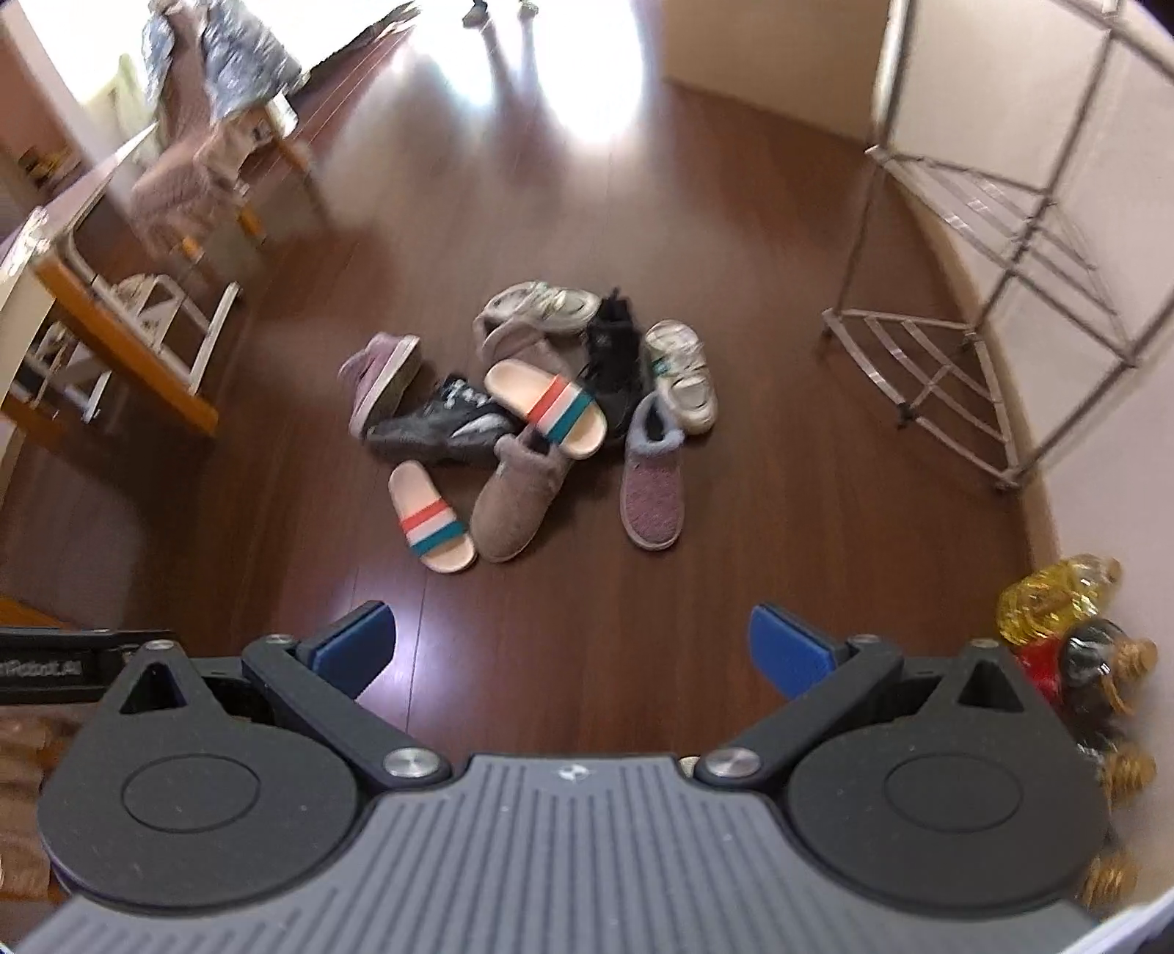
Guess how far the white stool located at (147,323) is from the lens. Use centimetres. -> Approximately 99.6 centimetres
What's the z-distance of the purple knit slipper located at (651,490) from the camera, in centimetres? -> Approximately 88.0 centimetres
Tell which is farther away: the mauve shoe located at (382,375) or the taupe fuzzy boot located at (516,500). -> The mauve shoe
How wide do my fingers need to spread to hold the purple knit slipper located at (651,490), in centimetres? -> Approximately 9.5 centimetres
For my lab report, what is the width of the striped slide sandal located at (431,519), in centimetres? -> Approximately 9.9 centimetres
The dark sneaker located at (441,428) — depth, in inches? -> Approximately 37.2 inches
